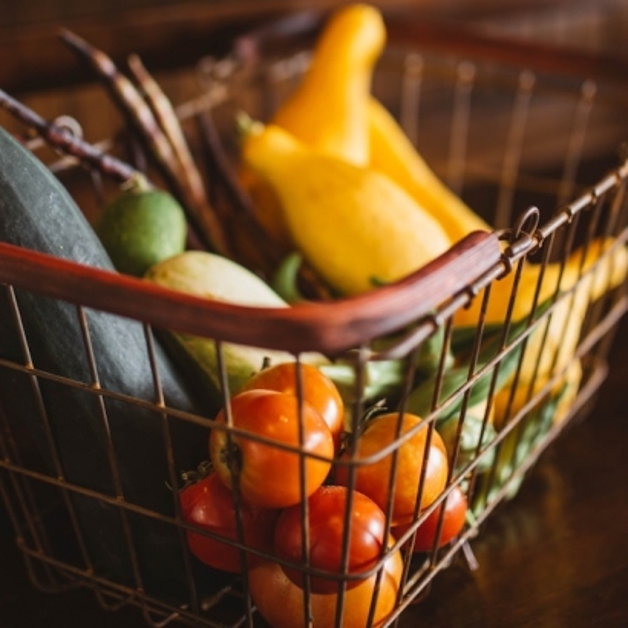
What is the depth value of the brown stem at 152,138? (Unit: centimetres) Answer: I'd estimate 92.0 centimetres.
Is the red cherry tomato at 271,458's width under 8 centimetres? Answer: Yes
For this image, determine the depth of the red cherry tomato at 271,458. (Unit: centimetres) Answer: It's roughly 67.9 centimetres from the lens.
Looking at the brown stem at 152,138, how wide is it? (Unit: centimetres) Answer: The brown stem at 152,138: about 1.0 centimetres.
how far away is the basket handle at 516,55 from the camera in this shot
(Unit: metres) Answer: I'd say 1.023 metres.
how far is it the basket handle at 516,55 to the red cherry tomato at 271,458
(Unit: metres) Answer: Roughly 0.427 metres in a straight line.
